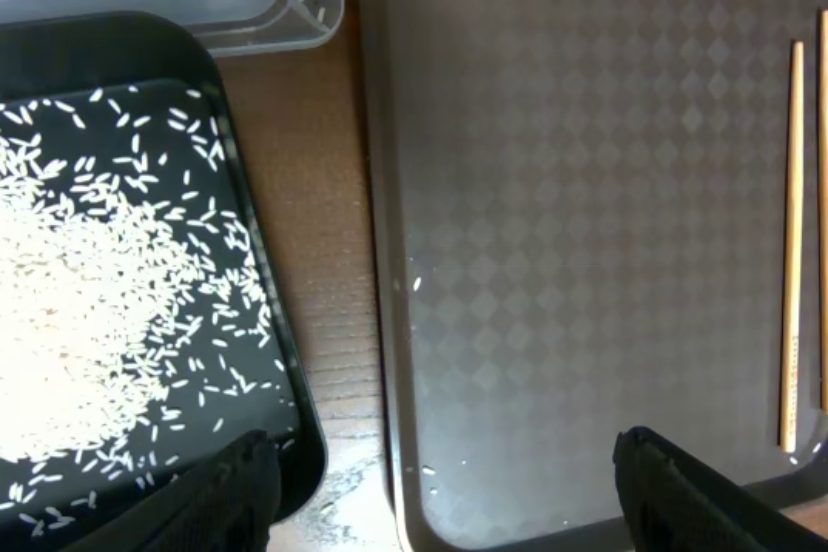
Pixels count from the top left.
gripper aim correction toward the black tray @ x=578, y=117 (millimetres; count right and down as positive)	+68, -34
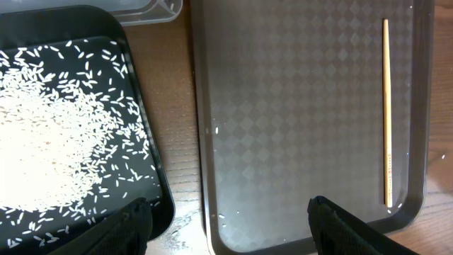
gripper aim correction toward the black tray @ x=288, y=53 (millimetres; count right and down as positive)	+66, -34
